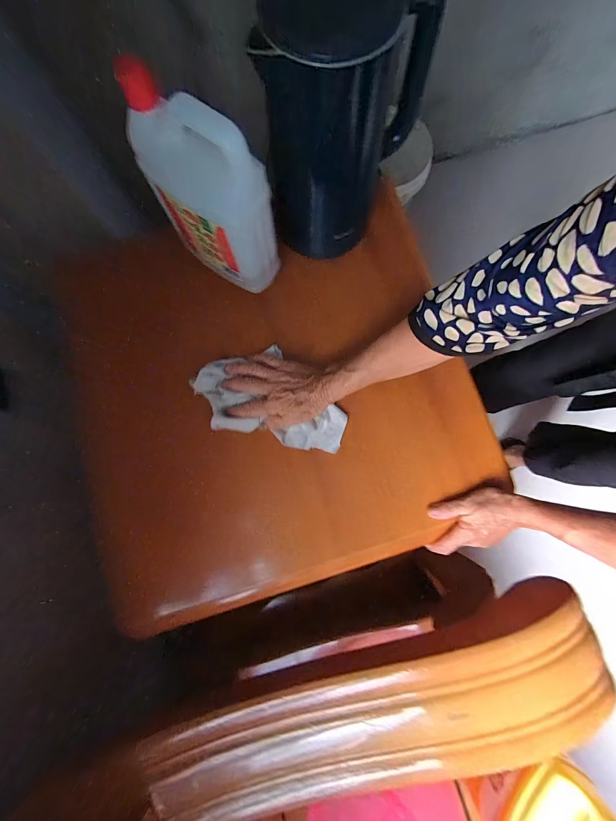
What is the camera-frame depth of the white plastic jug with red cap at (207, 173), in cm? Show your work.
Edge pixels: (124, 54), (263, 291)
Actual size across the view ≈ 31.7 cm
Apparent size = sqrt((263 - 124)^2 + (291 - 54)^2) = 275 px
Focal length ≈ 310 px
Distance = focal length * actual size / apparent size = 310 * 31.7 / 275 = 35.7 cm
